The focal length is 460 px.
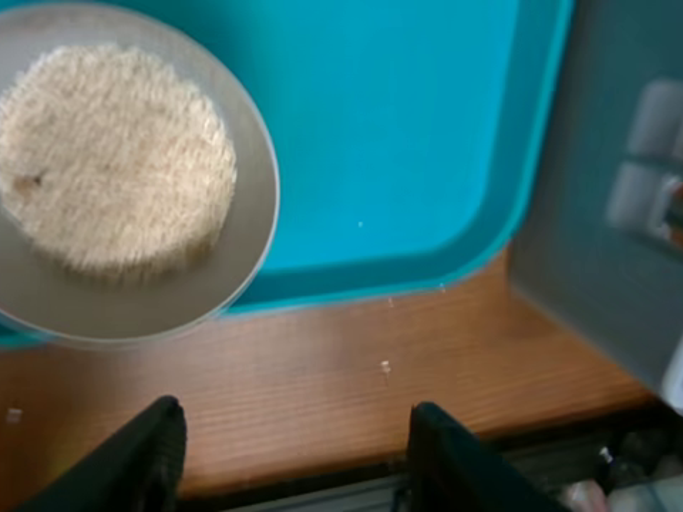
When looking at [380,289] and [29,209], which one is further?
[380,289]

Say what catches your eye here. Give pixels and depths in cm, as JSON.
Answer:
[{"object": "wooden table", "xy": [383, 369], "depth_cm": 28.2}]

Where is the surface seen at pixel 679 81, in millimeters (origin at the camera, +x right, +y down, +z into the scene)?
(122, -63, 179)

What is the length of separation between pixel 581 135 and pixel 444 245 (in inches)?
3.12

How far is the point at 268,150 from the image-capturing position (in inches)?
6.86

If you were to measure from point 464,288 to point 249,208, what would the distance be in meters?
0.142

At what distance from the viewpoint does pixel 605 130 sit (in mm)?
207

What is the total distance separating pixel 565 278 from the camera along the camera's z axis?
0.790 ft

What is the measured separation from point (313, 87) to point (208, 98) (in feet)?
0.150

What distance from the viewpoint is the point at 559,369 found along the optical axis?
1.067 feet

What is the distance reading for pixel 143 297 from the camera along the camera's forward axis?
7.35 inches

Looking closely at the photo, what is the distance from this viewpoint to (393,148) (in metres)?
0.218

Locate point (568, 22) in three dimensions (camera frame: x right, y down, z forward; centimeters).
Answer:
(9.6, -10.0, 20.5)

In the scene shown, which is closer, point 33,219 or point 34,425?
point 33,219

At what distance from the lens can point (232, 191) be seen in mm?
189

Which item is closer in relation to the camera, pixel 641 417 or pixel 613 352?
pixel 613 352

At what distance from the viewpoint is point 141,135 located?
0.170 meters

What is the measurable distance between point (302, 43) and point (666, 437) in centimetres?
39.1
